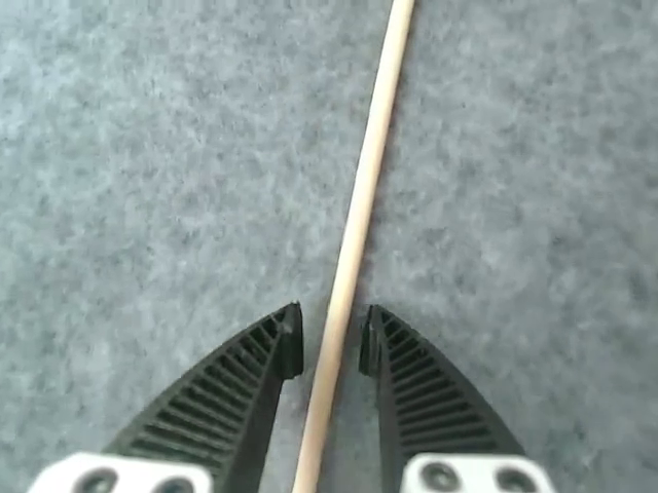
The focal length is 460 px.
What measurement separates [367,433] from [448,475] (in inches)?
1.95

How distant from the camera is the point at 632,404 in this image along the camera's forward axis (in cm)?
11.4

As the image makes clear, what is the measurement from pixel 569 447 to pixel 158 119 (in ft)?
0.47

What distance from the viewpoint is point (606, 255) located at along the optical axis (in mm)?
120

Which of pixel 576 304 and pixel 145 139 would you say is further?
pixel 145 139

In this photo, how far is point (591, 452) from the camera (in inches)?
4.47

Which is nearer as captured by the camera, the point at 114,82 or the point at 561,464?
the point at 561,464

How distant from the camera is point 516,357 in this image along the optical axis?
119mm

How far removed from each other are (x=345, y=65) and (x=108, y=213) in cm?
8.4

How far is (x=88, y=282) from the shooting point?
13.8 cm

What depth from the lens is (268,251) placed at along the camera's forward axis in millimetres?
132

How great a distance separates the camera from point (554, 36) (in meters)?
0.13

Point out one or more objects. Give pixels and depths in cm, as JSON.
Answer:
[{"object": "loose chopstick", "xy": [365, 185], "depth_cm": 12.8}]

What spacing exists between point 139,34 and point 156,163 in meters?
0.04

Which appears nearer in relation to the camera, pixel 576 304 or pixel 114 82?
pixel 576 304

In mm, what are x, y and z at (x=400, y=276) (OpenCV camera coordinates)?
(17, 8, 126)

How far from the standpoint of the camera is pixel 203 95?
0.14 m

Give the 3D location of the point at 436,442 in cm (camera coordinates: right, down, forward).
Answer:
(1.8, 3.5, 8.4)
